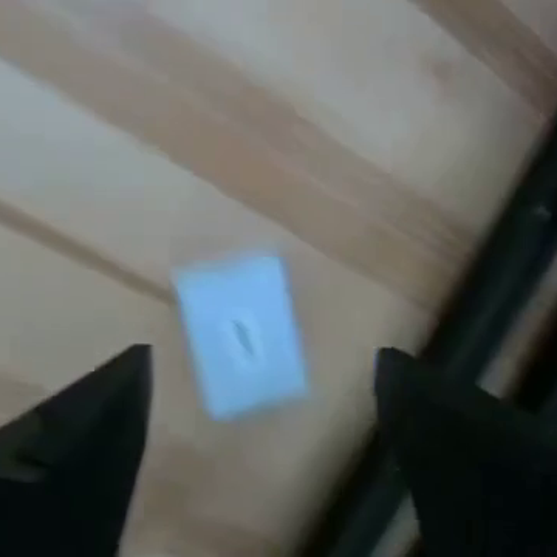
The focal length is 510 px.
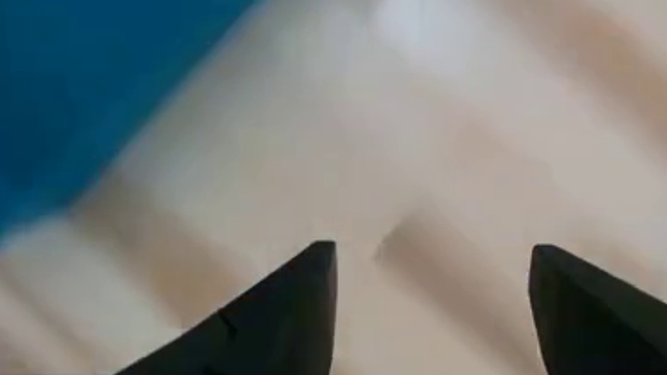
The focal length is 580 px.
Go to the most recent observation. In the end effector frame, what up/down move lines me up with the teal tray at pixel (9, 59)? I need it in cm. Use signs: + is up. 0.7
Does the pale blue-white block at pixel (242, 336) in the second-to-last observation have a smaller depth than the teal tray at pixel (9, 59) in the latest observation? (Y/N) Y
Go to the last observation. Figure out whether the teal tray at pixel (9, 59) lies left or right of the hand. left
